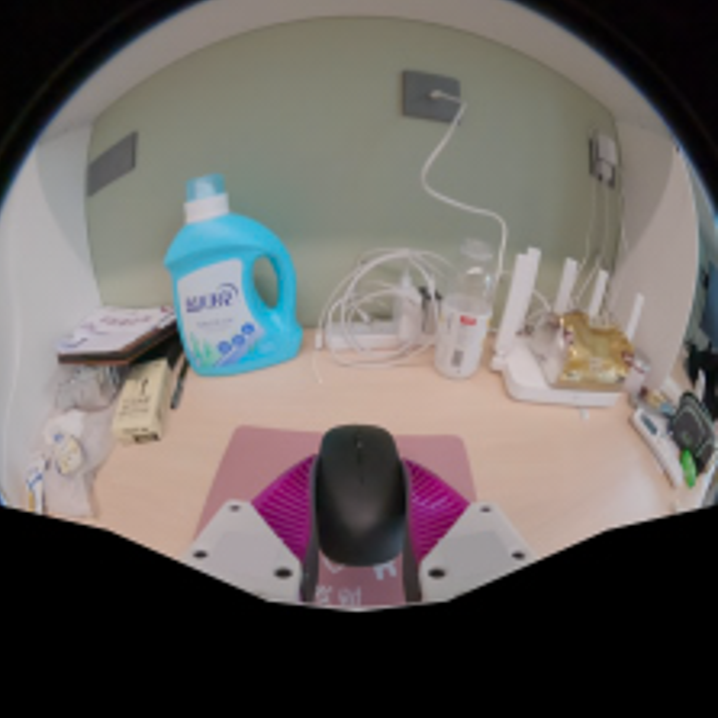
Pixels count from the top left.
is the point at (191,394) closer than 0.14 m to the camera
no
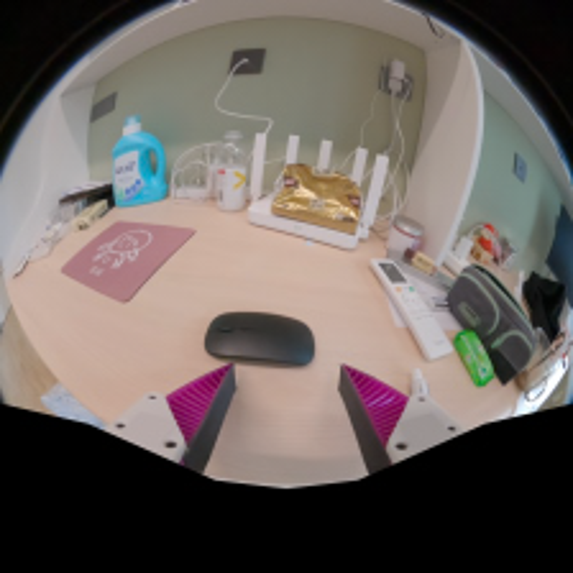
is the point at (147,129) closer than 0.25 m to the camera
no
